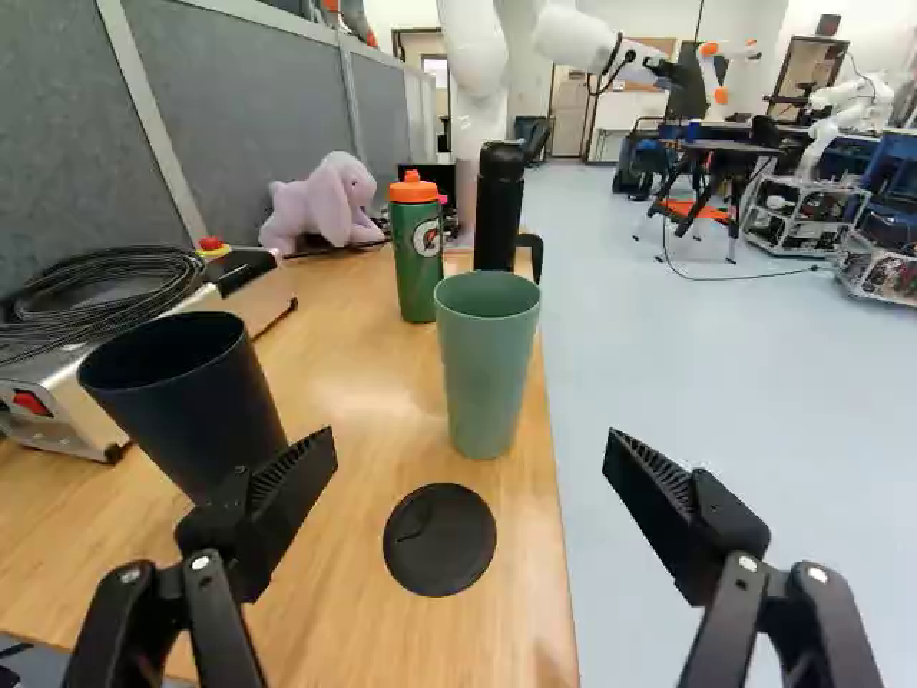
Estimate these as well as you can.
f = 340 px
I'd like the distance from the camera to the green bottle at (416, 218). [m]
The depth is 0.472 m.

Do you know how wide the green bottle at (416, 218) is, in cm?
It measures about 6.9 cm.

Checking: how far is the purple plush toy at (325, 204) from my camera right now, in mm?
Around 738 mm.

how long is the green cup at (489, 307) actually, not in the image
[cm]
About 17.9 cm.

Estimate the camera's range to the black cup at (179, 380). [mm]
That's 186 mm.

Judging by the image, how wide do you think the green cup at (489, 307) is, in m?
Best guess: 0.068 m.

